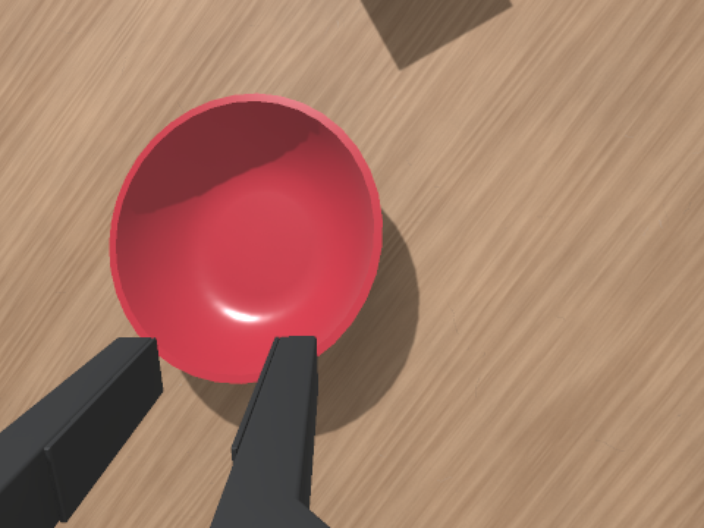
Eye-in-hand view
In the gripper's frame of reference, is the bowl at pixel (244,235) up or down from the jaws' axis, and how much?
Up 0.8 cm.
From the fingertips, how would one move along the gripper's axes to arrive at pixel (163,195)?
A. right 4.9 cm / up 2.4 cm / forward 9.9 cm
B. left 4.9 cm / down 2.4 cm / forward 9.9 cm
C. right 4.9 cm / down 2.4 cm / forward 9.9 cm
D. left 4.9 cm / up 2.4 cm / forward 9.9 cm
D. left 4.9 cm / up 2.4 cm / forward 9.9 cm
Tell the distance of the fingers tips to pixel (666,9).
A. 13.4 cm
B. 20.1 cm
B. 20.1 cm
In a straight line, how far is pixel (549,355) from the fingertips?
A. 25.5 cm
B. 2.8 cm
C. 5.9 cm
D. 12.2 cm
D. 12.2 cm
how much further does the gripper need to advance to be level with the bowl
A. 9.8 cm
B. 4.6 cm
A. 9.8 cm
